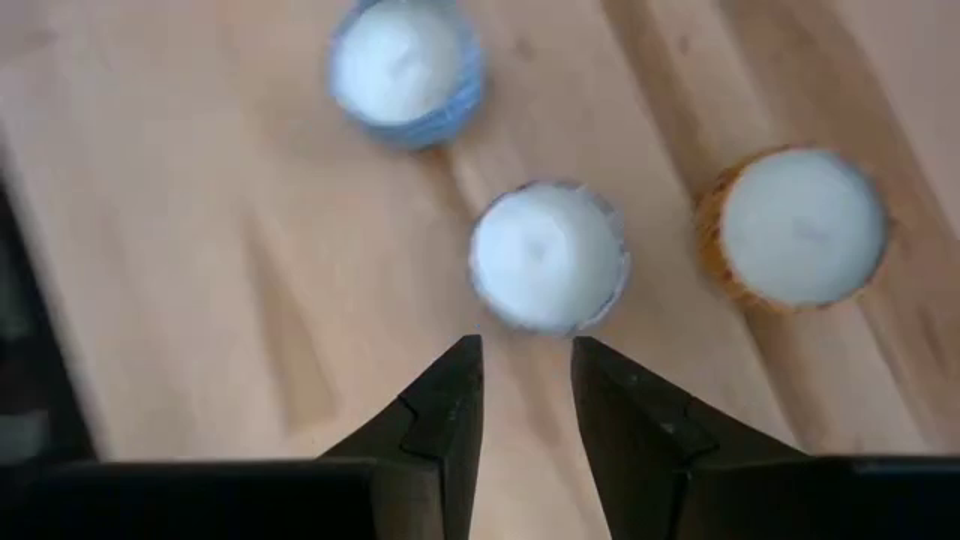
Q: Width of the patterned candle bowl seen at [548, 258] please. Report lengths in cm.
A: 6.1 centimeters
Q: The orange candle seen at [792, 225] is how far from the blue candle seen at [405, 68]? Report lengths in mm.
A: 157 millimeters
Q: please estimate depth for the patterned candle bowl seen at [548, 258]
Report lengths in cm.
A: 18.2 centimeters
